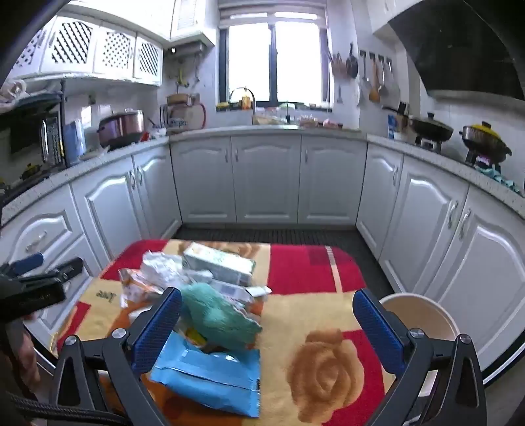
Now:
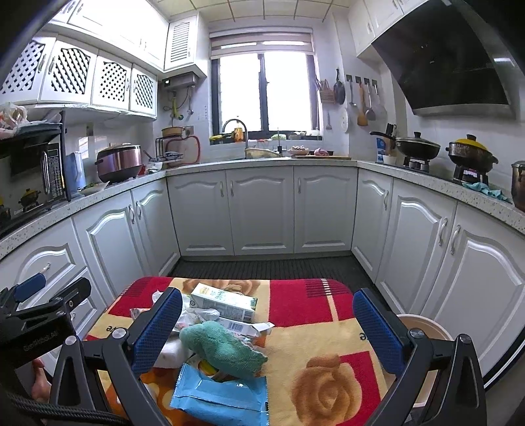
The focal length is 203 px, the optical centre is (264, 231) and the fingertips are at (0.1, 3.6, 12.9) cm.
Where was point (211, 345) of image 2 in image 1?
[199, 309]
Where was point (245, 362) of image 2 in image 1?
[236, 331]
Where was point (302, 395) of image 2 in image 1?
[299, 373]
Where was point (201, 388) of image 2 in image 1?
[187, 360]
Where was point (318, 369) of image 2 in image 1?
[317, 345]
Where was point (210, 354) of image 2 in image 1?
[198, 320]
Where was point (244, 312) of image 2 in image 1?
[240, 276]
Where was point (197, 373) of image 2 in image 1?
[183, 342]
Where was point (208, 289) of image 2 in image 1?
[203, 249]
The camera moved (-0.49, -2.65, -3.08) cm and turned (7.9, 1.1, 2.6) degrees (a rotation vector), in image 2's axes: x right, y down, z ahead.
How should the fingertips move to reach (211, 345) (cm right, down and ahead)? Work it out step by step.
Same point in image 1: (199, 309)
Lens distortion: too large to triangulate
Estimated depth ≈ 23.3 cm
Right of the camera ≈ -7.0 cm
Down from the camera ≈ 15.1 cm
From the fingertips = (right, down, depth) - fingertips = (-7.0, 15.1, 23.3) - (0.1, 3.6, 12.9) = (-7.1, 11.5, 10.4) cm
If I closed now, would that point be between the fingertips? no
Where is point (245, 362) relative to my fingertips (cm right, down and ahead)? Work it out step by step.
Same point in image 1: (236, 331)
Lens distortion: too large to triangulate
Estimated depth ≈ 22.1 cm
Right of the camera ≈ -2.4 cm
Down from the camera ≈ 16.9 cm
From the fingertips = (right, down, depth) - fingertips = (-2.4, 16.9, 22.1) - (0.1, 3.6, 12.9) = (-2.5, 13.3, 9.2) cm
If I closed now, would that point be between the fingertips? no
